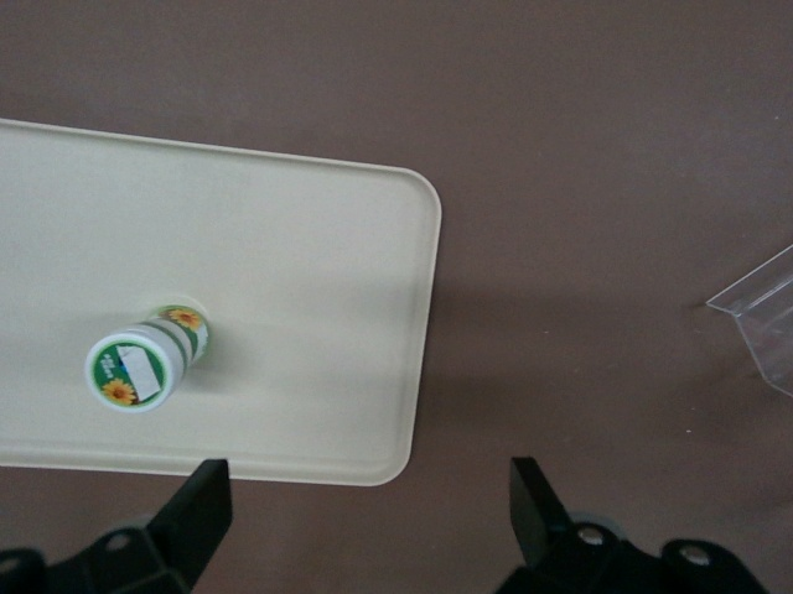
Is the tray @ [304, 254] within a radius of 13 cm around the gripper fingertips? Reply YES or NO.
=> NO
